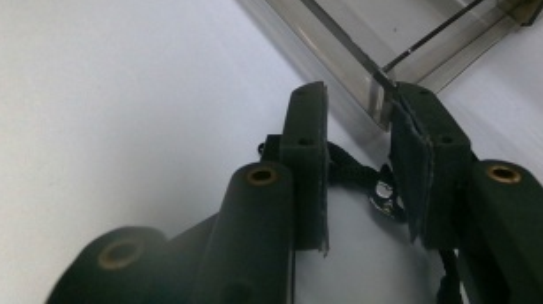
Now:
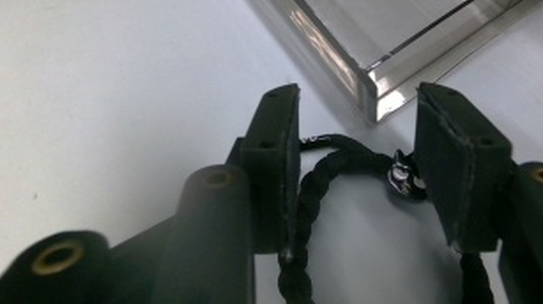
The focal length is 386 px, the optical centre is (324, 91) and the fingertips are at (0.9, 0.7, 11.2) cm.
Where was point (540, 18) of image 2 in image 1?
[503, 54]
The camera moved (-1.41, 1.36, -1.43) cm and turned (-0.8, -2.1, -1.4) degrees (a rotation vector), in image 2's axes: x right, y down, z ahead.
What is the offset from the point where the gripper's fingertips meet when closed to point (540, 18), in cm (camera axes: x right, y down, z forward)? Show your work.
In image 1: (503, 54)
Lens distortion: small
Corrected for the turn = (503, 54) rotated by (0.8, 2.1, 1.4) degrees = (522, 52)
Parallax in y = 52 - 18 = 34 px
Pixels from centre = 52 - 91 = -39 px
Depth = (focal length × move down - pixels from centre × move ahead) / parallax = (386 × 1.36 - (-39) × (-1.43)) / 34 = (524.96 - 55.77) / 34 = 469.19 / 34 = 13.8 cm
Right of the camera = (x - centre x) × depth / focal length = (540 - 324) × 13.8 / 386 = 7.7 cm
Down from the camera = (y - centre y) × depth / focal length = (18 - 91) × 13.8 / 386 = -2.6 cm
From the fingertips = (right, down, depth) - fingertips = (7.7, -2.6, 13.8) - (0.9, 0.7, 11.2) = (6.8, -3.3, 2.6) cm
Would closing now pinch that exact spot? no
